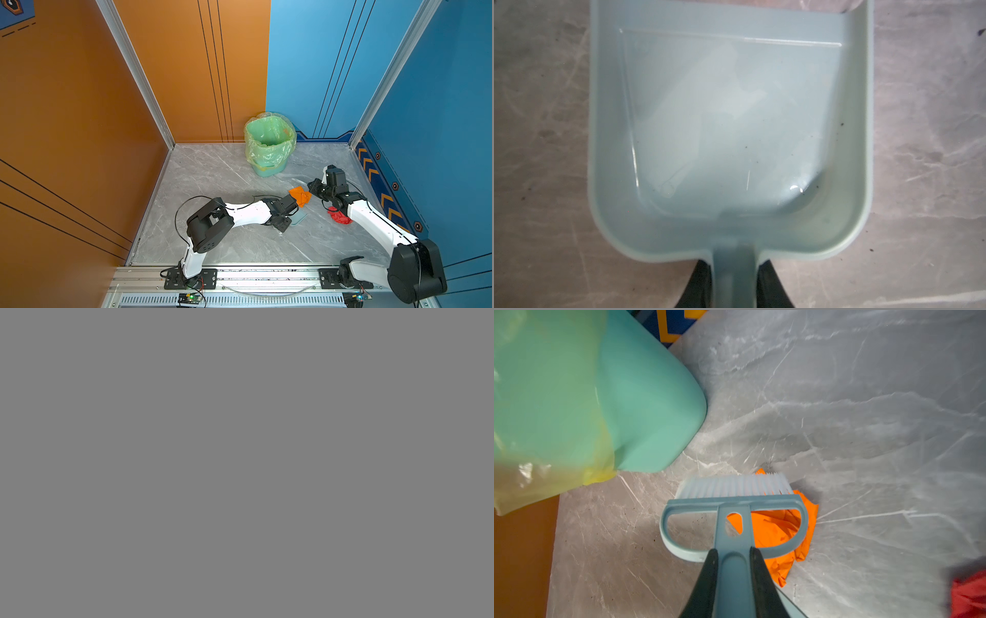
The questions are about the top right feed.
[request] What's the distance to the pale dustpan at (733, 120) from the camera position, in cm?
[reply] That's 9.3 cm.
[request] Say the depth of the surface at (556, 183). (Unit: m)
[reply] I'd say 0.091 m.
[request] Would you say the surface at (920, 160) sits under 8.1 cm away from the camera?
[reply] No
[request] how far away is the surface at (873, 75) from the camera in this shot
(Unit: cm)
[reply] Roughly 9.9 cm.
